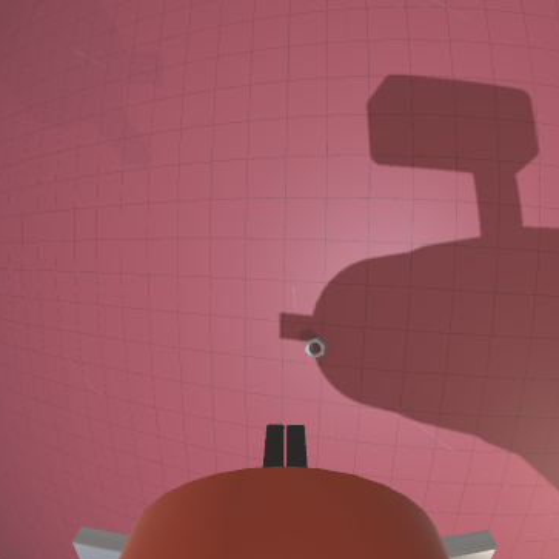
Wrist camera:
(1) The nut at (313, 353) — how far ahead of the fingertips along the approach axis?
Solution: 9.8 cm
(2) The point at (354, 445) — how far ahead of the fingertips along the approach axis?
Solution: 8.9 cm
(3) The point at (219, 71) — how far ahead of the fingertips along the approach axis?
Solution: 13.4 cm
(4) The point at (394, 199) — how far ahead of the fingertips along the approach axis?
Solution: 9.7 cm
(5) How much do the fingers need to go left or right to get in line with the nut at (313, 353)?
Solution: right by 1.4 cm
